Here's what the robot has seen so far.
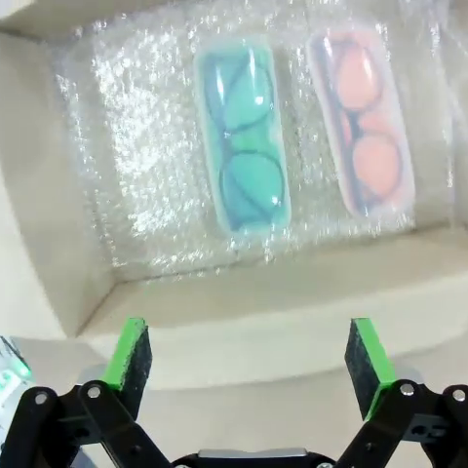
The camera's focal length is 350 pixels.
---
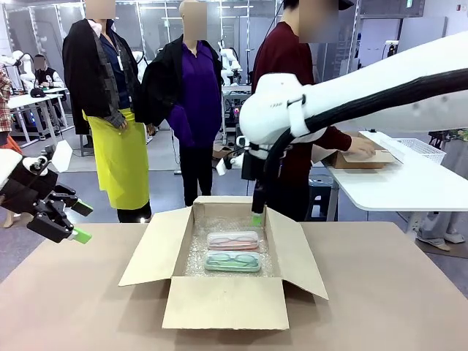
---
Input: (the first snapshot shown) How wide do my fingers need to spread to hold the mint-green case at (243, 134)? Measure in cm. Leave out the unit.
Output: 6.0
